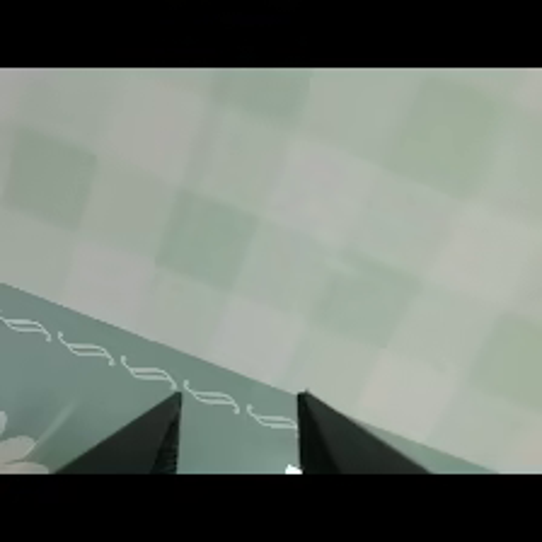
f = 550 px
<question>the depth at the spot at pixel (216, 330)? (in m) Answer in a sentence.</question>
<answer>The estimated depth of the spot at pixel (216, 330) from the camera is 0.283 m.</answer>
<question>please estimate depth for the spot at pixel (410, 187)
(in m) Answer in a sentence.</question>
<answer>From the lens, the spot at pixel (410, 187) is about 0.244 m away.</answer>
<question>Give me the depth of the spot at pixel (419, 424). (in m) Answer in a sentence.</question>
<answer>The range from the camera to the spot at pixel (419, 424) is 0.286 m.</answer>
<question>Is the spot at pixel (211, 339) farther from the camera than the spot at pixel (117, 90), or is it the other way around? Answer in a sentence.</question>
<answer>Between the spot at pixel (211, 339) and the spot at pixel (117, 90), the greater distance from the camera belongs to the spot at pixel (211, 339).</answer>
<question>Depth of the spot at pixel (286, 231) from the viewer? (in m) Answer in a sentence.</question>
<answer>In camera coordinates, the spot at pixel (286, 231) has a depth of 0.259 m.</answer>
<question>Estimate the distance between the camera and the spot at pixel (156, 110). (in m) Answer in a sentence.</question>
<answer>From the lens, the spot at pixel (156, 110) is about 0.248 m away.</answer>
